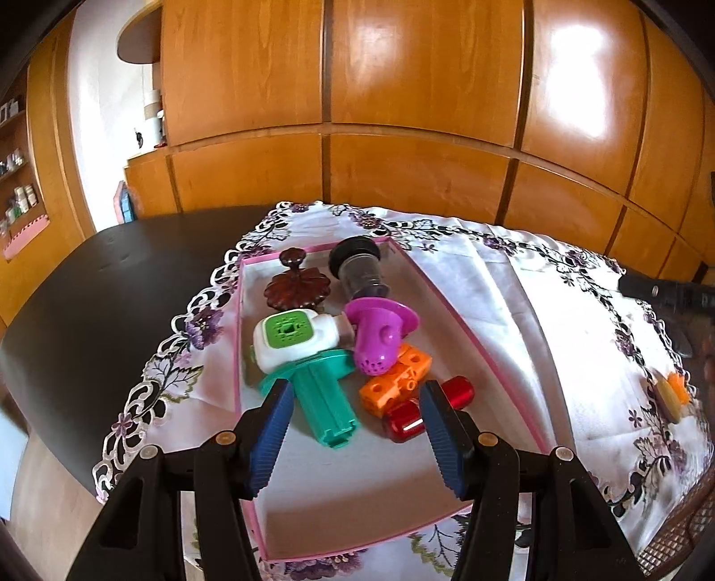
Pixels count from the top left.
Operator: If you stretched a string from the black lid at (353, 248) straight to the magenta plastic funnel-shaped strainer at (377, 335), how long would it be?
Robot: Taking depth into account, the black lid at (353, 248) and the magenta plastic funnel-shaped strainer at (377, 335) are 11.5cm apart.
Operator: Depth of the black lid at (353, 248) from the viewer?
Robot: From the lens, the black lid at (353, 248) is about 26.8cm away.
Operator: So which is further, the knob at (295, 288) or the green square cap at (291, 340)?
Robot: Between the knob at (295, 288) and the green square cap at (291, 340), the more distant from the lens is the knob.
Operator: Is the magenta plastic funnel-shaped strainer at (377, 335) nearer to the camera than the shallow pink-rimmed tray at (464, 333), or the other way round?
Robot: Between the shallow pink-rimmed tray at (464, 333) and the magenta plastic funnel-shaped strainer at (377, 335), the one that comes first in depth is the magenta plastic funnel-shaped strainer.
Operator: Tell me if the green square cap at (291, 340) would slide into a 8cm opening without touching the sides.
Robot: yes
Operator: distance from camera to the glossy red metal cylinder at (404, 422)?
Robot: The range from the camera to the glossy red metal cylinder at (404, 422) is 16.5cm.
